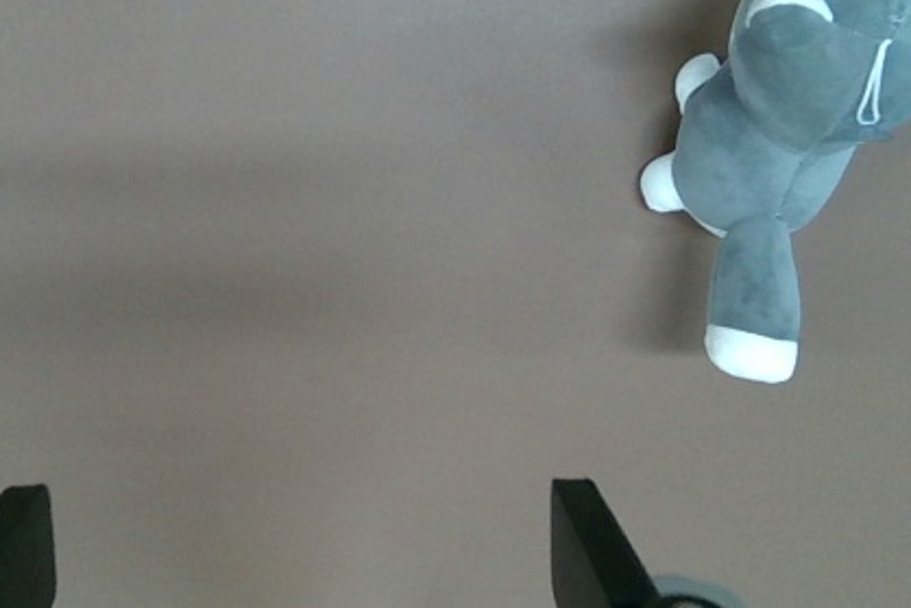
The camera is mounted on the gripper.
1. What's the depth of the toy at column 848, row 40 in this frame?
I'd say 43.1 cm.
2. Gripper-frame vertical error to the toy at column 848, row 40?
It's 10.3 cm up.
3. Side of the toy at column 848, row 40 with respect to the end effector: left or right?
From what I can see, right.
